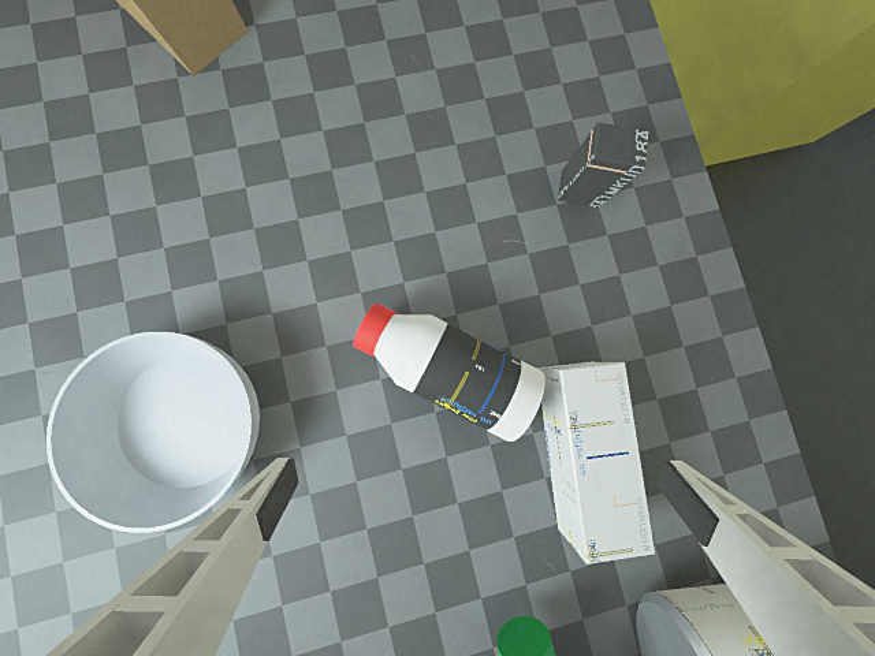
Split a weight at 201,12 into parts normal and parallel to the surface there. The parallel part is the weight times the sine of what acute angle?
90 degrees.

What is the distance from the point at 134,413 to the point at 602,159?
32 centimeters.

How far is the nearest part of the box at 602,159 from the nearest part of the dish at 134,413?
24 centimeters.

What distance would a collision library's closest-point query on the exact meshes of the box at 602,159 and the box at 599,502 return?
11 centimeters.

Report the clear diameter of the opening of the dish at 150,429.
10 centimeters.

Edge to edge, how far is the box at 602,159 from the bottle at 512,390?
12 centimeters.

